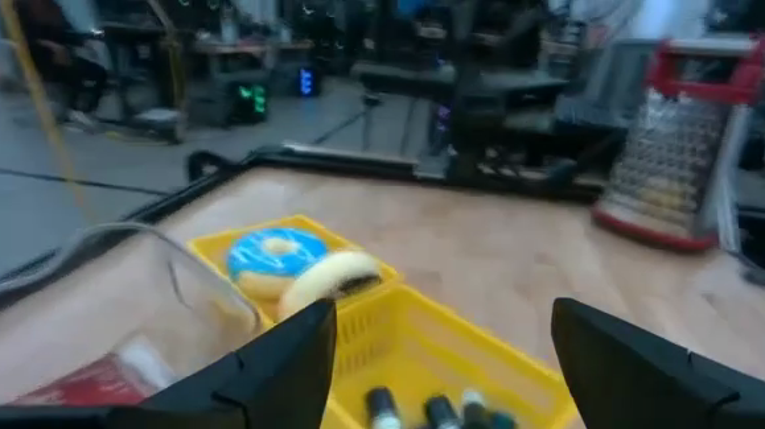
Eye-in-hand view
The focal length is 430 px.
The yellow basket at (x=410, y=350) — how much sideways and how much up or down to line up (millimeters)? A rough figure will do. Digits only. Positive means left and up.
(6, -133)
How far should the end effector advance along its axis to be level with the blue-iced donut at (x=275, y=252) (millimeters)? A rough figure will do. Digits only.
222
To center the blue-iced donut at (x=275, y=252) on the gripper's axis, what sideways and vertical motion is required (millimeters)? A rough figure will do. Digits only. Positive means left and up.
(114, -73)
